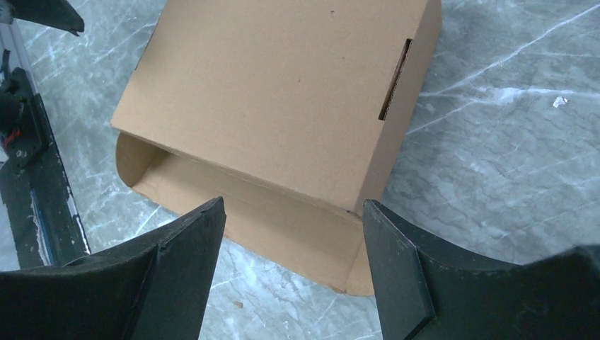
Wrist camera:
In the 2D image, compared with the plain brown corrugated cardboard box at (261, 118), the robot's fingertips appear lower.
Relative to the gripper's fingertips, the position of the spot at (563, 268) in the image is lower.
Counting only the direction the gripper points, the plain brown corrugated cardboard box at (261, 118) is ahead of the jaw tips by 94 millimetres.
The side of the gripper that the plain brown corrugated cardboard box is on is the left.
